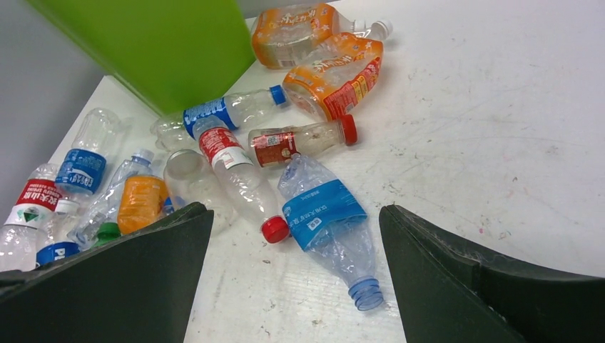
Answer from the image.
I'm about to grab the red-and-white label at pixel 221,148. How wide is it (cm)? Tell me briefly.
Probably around 4.9 cm.
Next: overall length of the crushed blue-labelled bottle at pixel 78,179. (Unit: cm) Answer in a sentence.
I'd guess 17.9 cm.
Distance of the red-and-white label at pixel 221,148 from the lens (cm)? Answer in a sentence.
Its depth is about 42.1 cm.
